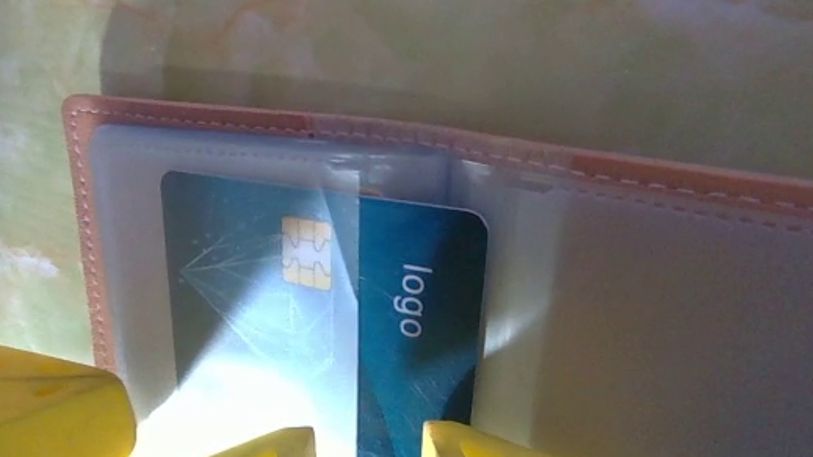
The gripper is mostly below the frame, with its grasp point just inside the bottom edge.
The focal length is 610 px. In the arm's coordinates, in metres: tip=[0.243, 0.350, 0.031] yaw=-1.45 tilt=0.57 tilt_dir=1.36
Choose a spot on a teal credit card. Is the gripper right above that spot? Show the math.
Teal credit card: at (323, 285)
Where the gripper would land: (394, 427)
Error right in the image: about -0.011 m
Error up in the image: about 0.024 m
Image right, in the arm's axes = (cos(yaw), sin(yaw)) = (cos(-1.45), sin(-1.45)) = (0.121, -0.993)
Image up, in the arm's axes = (-sin(yaw), cos(yaw)) = (0.993, 0.121)
Move = error right * image right + error up * image up = -0.011 * (0.121, -0.993) + 0.024 * (0.993, 0.121) = (0.023, 0.014) m
New position = tip + move = (0.243, 0.350) + (0.023, 0.014) = (0.266, 0.364) m
Length of the move = sqrt(0.023^2 + 0.014^2) = 0.027 m
Lined up (within 0.02 m)? 0.027 >= 0.02, so no
